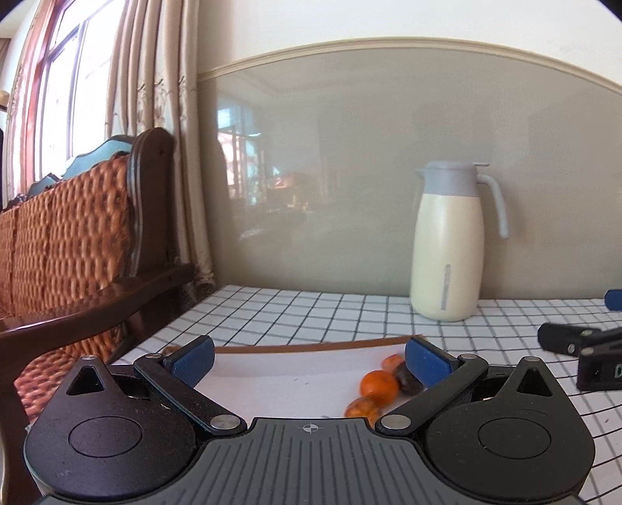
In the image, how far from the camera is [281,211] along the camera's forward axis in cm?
64.5

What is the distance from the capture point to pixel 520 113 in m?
0.432

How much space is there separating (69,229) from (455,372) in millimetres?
899

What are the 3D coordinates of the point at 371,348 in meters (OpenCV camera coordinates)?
(0.074, 0.098, 0.343)

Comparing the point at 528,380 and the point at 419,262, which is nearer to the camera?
the point at 528,380

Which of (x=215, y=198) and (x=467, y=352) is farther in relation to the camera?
(x=215, y=198)

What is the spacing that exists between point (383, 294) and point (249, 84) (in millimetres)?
580

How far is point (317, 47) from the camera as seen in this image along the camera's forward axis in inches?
20.19

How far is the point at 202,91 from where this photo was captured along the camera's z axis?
2.009 feet

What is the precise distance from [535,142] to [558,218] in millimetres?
174

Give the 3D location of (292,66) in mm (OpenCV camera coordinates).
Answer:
(-42, -455, 542)

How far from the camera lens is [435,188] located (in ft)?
1.413

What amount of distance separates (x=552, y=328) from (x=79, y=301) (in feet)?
2.109

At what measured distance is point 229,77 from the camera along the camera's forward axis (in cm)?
58.5

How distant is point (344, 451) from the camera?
51 mm

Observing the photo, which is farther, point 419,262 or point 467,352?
point 419,262

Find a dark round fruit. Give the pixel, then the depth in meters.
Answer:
(406, 383), 0.289 meters

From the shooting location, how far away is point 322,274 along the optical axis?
655 mm
